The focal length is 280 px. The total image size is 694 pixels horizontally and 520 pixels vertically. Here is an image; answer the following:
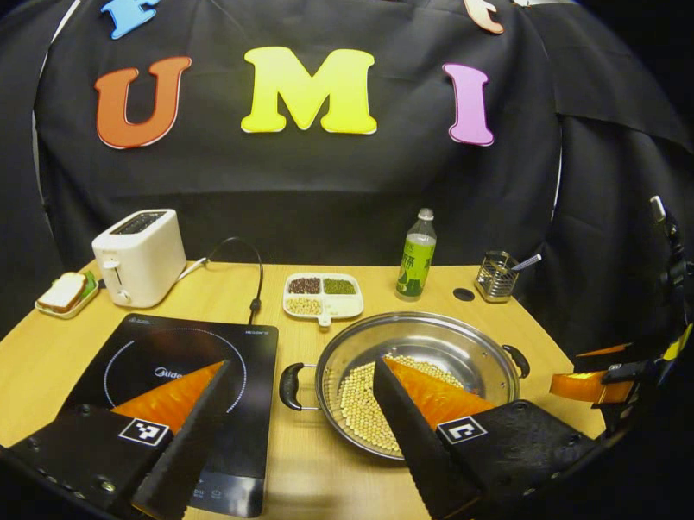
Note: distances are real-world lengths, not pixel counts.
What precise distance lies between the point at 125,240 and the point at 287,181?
42.1cm

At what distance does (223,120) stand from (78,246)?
0.677 m

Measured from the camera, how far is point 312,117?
1.978ft

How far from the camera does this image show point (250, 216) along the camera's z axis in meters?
0.680

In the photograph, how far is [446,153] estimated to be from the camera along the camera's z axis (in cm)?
69.8

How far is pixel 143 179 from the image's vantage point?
56.7 cm

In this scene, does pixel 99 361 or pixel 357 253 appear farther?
pixel 357 253

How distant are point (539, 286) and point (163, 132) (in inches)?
54.86

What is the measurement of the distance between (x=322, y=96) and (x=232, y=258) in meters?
0.548

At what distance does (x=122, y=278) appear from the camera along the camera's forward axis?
39.2cm

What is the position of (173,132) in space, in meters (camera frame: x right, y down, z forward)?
(-0.436, -0.376, 0.534)

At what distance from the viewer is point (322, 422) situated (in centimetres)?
28.9

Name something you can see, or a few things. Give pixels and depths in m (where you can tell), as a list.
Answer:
- steel pot (449, 347): 0.392 m
- green bottle (417, 255): 0.520 m
- black cord (255, 306)
- wire holder (497, 276)
- black induction cooktop (173, 366): 0.277 m
- white toaster (140, 255): 0.399 m

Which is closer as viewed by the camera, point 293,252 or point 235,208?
point 235,208

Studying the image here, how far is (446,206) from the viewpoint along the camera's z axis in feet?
2.519

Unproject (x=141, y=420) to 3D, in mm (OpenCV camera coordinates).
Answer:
(-71, 69, 63)

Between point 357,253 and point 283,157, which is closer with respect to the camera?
point 283,157

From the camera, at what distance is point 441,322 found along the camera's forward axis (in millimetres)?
401
